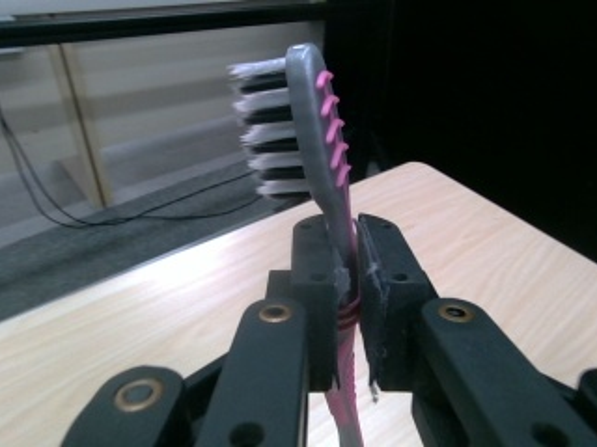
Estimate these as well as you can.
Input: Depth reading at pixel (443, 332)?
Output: roughly 6.7 cm
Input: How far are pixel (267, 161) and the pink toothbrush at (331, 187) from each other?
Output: roughly 1.5 cm
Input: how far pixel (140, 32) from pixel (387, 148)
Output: roughly 94.3 cm
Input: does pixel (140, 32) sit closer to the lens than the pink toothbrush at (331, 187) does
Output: no
